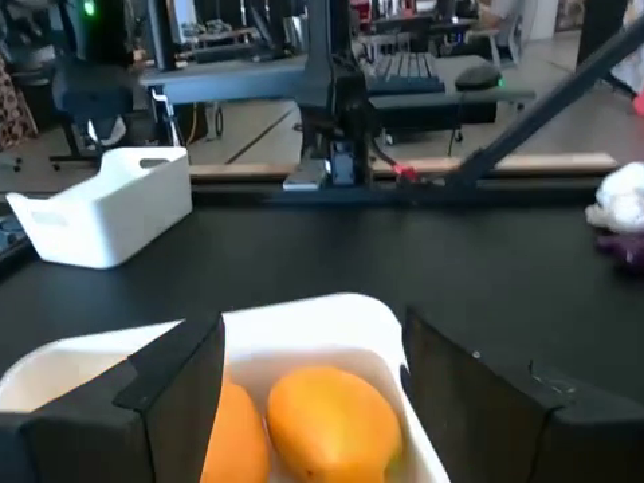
how far away is the orange fruits from the camera in this shot
A. 12 cm B. 34 cm C. 20 cm D. 58 cm

C

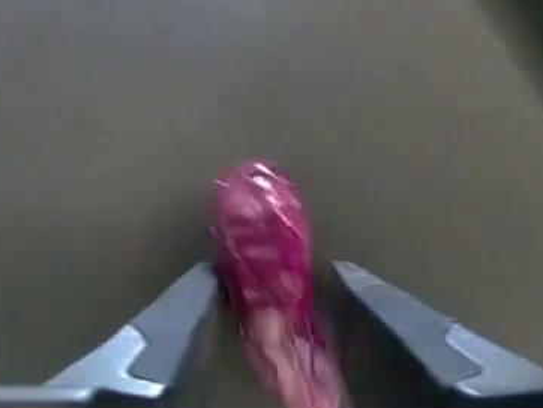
how far away is the purple vegetable from the camera in this shot
A. 5 cm B. 31 cm C. 10 cm D. 17 cm

C

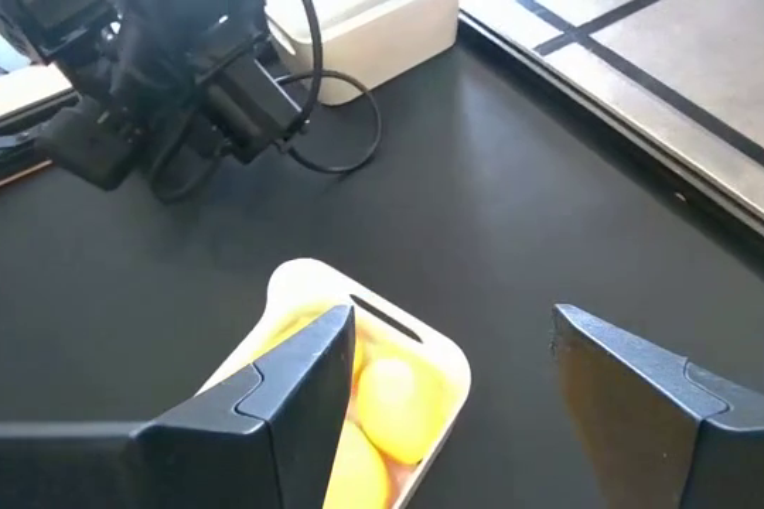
how far away is the fruits near (381, 403) from the camera in this shot
A. 27 cm B. 55 cm C. 13 cm

A

